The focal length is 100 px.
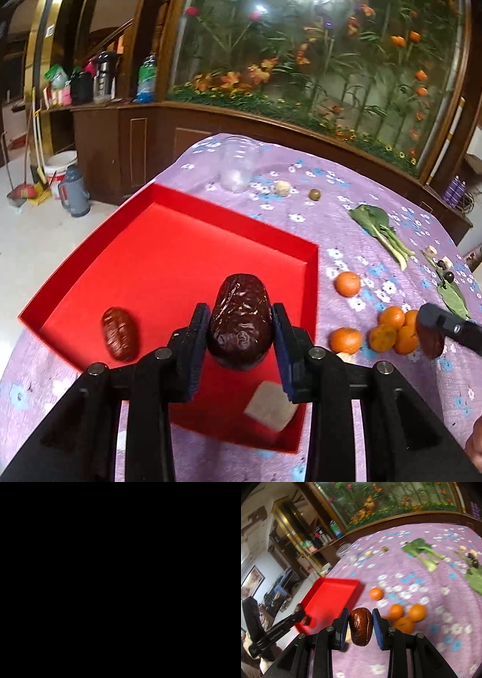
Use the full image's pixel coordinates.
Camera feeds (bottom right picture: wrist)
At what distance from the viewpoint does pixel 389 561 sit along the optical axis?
0.326m

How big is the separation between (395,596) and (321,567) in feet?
7.148

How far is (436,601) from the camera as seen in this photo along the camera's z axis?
151 mm

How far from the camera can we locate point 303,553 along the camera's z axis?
6.023 feet

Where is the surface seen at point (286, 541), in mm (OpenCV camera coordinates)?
(-3345, -1789, 3058)

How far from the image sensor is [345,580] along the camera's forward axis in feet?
1.026

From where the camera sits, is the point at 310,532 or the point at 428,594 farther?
the point at 310,532

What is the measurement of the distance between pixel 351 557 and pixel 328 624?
0.972 ft

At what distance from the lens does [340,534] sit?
138.2 cm

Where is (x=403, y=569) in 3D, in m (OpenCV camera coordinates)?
(0.127, -0.033, 0.266)

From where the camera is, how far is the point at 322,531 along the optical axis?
1577 mm

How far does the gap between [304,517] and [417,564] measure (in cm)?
243.9

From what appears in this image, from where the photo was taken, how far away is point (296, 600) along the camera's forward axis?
2447 millimetres

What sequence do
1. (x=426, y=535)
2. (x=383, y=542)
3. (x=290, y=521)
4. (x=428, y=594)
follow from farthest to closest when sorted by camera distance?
(x=290, y=521), (x=383, y=542), (x=426, y=535), (x=428, y=594)

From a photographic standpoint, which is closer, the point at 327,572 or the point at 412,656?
the point at 412,656

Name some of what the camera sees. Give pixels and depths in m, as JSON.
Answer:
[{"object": "desk", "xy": [415, 575], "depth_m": 0.228}]

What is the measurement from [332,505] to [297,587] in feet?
11.105

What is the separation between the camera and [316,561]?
6.584 feet
